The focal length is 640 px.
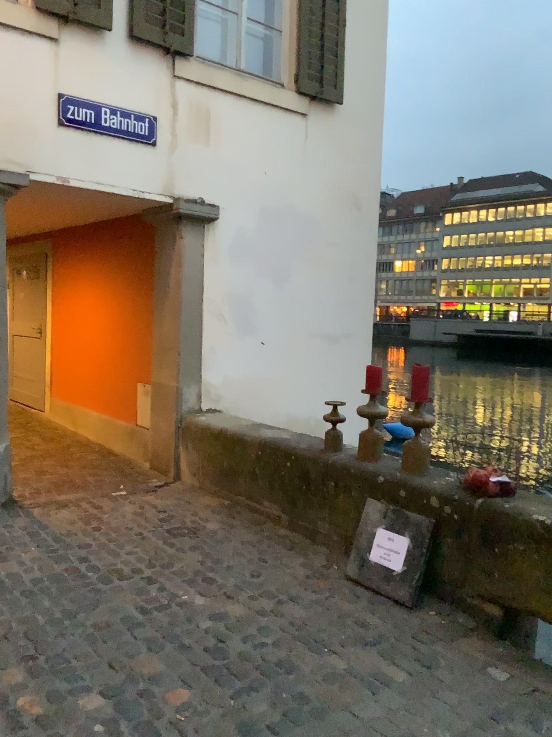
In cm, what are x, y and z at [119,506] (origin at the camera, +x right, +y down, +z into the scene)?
(-109, 97, 445)

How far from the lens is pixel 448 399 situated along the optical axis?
352 cm

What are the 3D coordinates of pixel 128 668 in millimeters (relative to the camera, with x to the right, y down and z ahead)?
(-575, 1170, 2494)

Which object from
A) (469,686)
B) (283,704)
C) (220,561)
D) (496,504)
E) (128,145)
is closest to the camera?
(283,704)

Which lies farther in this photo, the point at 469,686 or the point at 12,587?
the point at 12,587

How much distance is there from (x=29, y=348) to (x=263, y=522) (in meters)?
2.05

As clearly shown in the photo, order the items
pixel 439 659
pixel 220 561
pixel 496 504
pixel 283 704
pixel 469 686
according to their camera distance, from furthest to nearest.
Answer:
1. pixel 220 561
2. pixel 496 504
3. pixel 439 659
4. pixel 469 686
5. pixel 283 704

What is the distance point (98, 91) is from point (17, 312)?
167 centimetres

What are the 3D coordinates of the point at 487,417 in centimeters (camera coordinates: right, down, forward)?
(113, 26, 342)

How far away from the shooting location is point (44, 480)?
15.5 ft

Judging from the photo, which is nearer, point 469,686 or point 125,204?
point 469,686

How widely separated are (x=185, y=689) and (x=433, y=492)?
1609 millimetres

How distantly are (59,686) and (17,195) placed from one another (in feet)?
10.1

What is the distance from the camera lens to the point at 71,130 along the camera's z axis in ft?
14.3

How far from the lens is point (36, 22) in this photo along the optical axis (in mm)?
4165

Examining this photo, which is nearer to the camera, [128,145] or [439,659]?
[439,659]

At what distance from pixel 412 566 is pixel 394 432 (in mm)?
755

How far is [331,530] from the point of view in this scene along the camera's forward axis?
3911 millimetres

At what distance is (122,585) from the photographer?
3.23m

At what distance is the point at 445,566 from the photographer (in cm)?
325

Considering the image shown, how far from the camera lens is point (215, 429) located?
15.7ft

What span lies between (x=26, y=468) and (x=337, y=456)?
236 centimetres

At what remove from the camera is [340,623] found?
300cm
